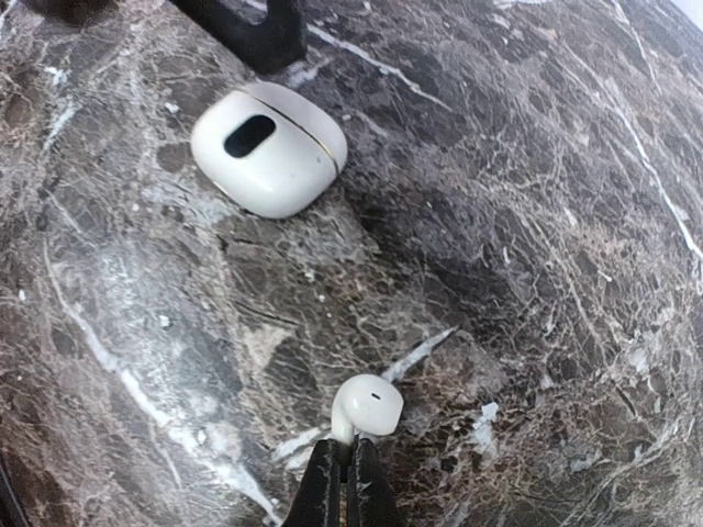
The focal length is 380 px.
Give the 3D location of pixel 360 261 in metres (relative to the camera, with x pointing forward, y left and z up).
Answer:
(0.129, -0.007, 0.001)

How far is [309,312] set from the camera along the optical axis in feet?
0.40

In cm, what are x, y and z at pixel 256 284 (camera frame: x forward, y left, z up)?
(12.4, 2.8, -0.7)

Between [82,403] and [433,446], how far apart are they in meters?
0.12

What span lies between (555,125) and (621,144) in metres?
0.05

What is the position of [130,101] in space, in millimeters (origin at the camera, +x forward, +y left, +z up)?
(149, 101, 78)

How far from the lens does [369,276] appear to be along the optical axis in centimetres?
12.7

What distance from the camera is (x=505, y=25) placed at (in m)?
0.18

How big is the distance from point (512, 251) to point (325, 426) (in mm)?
92

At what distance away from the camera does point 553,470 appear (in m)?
0.11

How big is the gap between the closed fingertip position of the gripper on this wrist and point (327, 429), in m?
0.02

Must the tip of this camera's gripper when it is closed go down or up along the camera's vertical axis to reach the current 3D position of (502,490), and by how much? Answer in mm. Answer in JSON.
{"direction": "down", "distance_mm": 25}

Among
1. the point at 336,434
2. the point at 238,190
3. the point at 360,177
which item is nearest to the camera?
the point at 336,434

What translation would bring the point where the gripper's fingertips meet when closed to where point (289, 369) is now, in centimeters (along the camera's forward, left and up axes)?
(2.2, 1.7, 1.9)

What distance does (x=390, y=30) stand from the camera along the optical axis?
17.1 centimetres

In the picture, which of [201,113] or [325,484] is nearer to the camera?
[325,484]

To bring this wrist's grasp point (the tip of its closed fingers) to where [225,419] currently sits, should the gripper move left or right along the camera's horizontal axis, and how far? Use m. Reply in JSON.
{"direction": "left", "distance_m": 0.037}

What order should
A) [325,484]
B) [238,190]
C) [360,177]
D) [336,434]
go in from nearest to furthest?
1. [325,484]
2. [336,434]
3. [238,190]
4. [360,177]

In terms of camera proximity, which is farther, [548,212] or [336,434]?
[548,212]

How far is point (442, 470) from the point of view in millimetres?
107

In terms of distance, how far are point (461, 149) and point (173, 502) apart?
172 millimetres

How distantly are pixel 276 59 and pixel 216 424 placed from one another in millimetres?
111

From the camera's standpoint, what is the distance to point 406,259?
0.13 meters

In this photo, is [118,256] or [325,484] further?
[118,256]

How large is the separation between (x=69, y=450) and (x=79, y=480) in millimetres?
11

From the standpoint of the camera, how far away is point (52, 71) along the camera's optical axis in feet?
0.52

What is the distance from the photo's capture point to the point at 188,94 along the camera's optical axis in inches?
5.93
